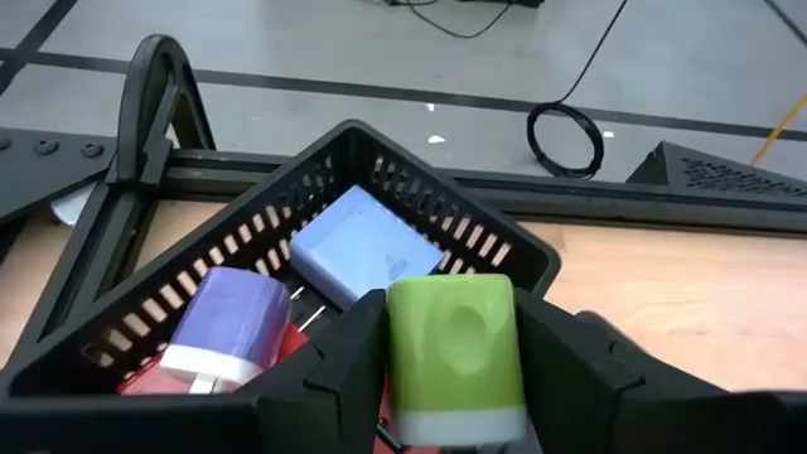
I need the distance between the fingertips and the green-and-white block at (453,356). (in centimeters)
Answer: 2.7 cm.
